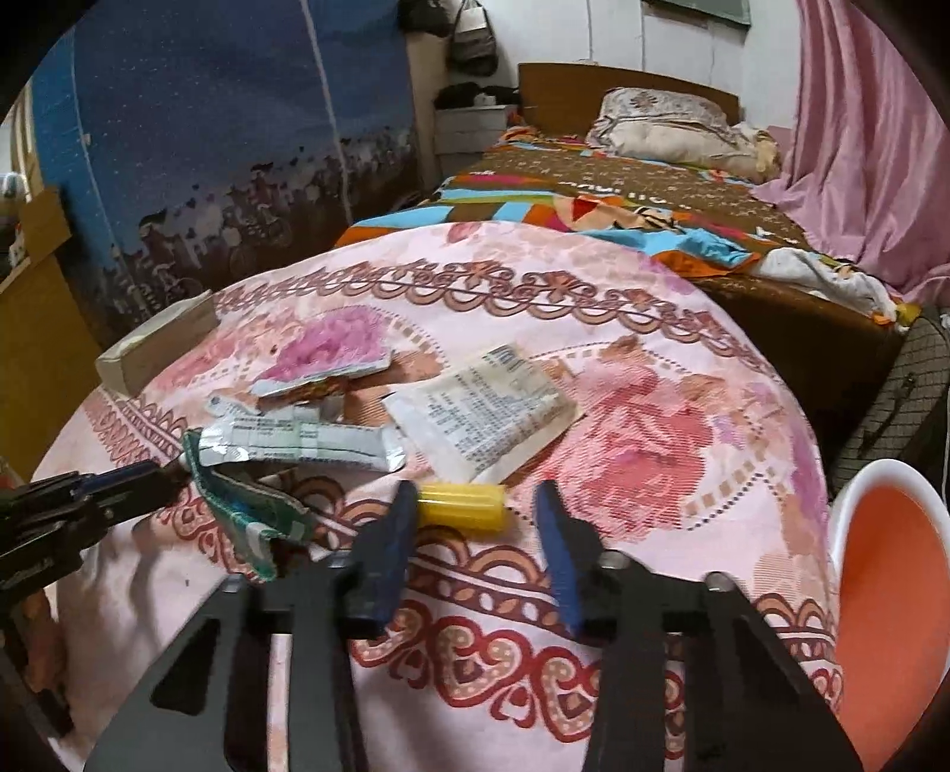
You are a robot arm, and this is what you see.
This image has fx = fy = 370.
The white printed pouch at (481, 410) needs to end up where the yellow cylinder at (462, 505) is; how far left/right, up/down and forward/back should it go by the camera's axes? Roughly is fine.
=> left by 1 cm, down by 3 cm, back by 3 cm
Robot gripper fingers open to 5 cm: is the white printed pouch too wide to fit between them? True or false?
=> true
